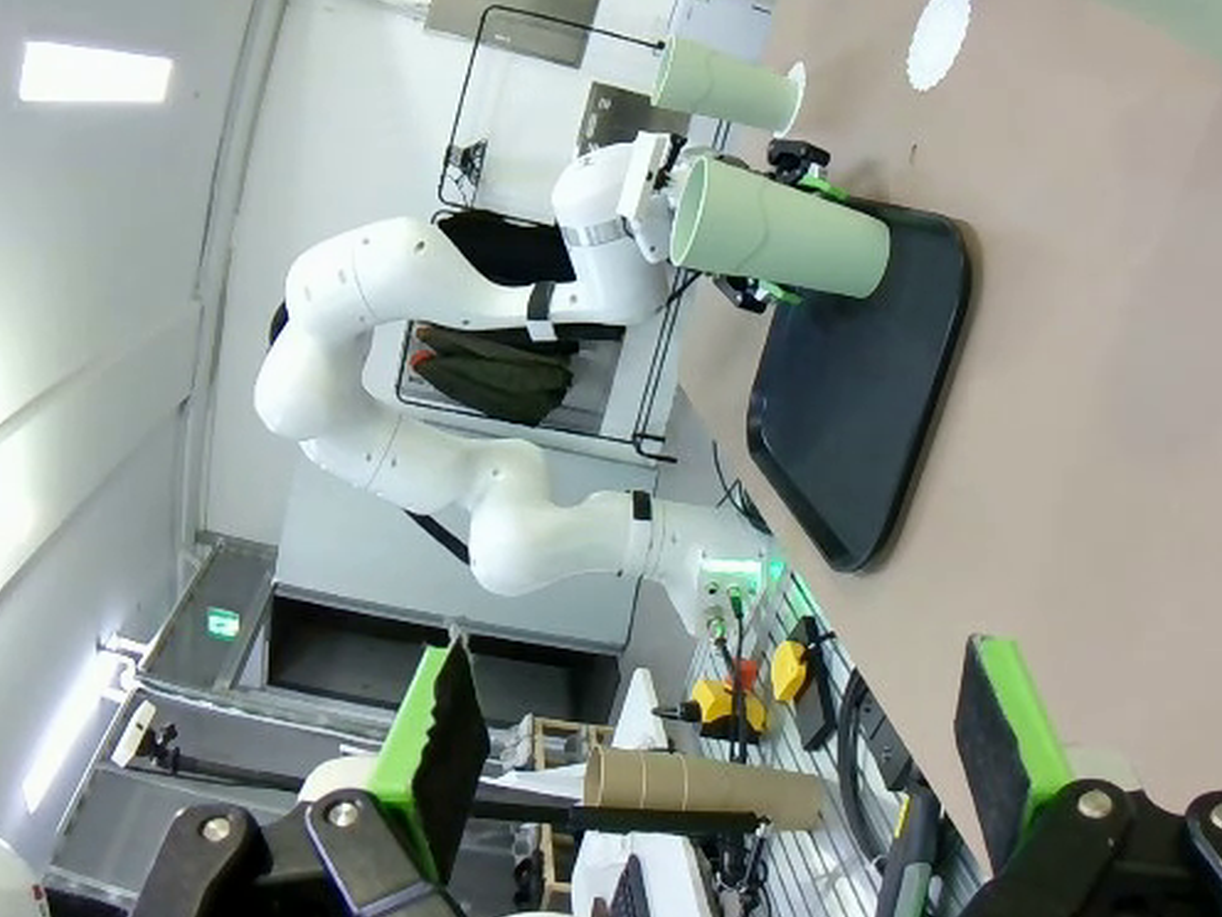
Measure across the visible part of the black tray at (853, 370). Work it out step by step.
True size ~ 26.5 cm
Edge pixels: (805, 528), (903, 208)
Size in pixels = sqrt((903 - 805)**2 + (528 - 208)**2) = 335 px
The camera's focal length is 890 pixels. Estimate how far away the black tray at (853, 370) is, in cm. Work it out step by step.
Distance = focal length * true size / size in pixels = 890 * 26.5 / 335 = 70.4 cm
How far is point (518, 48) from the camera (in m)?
4.086
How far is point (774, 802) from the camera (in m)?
0.888
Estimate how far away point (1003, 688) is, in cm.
11.8
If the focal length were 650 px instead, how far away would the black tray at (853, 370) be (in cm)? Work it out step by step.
Distance = focal length * true size / size in pixels = 650 * 26.5 / 335 = 51.4 cm
